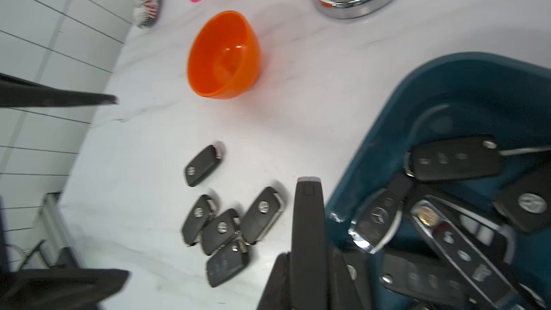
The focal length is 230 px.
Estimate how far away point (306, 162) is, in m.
0.274
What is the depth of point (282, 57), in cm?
32.4
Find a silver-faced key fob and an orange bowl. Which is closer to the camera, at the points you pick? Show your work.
Silver-faced key fob: pixel (203, 211), depth: about 31.1 cm
Orange bowl: pixel (224, 55), depth: about 34.4 cm
Compare the depths: 31.1 < 34.4
Answer: silver-faced key fob
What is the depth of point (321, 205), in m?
0.101
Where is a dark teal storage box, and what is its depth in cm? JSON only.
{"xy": [470, 93], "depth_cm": 19.4}
